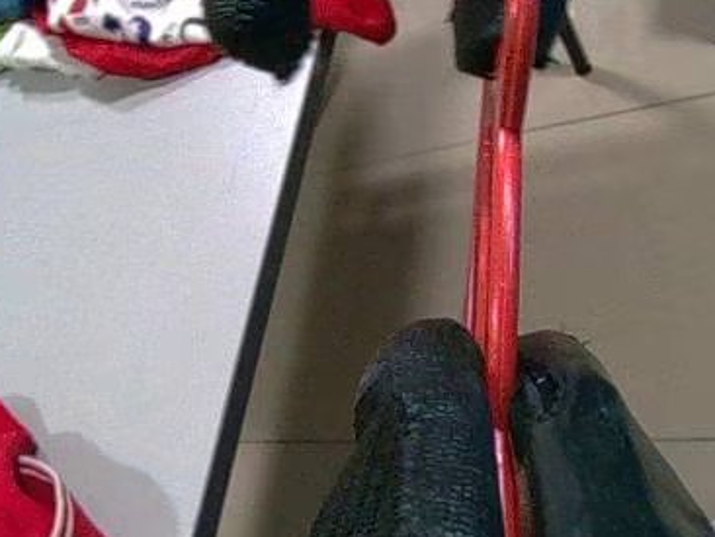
Depth-wise, the spot at <544, 438> or the spot at <237, 182>: which comes first?
the spot at <544, 438>

Depth-wise, the spot at <202, 457> or the spot at <182, 219>: which comes first?
the spot at <202, 457>

Depth-wise, the spot at <26, 483> or the spot at <131, 100>: which comes first?
the spot at <26, 483>

I'd like the distance from the camera to the spot at <280, 43>. Round it. Write numbers in words.
five inches

Estimate the true distance between the spot at <280, 43> and the spot at <202, 457>. Round it. Write numbers in words.
twelve inches

What is the true 3D distance from the spot at <182, 219> to the spot at <131, 100>? Round it. Write numbers in words.
six inches

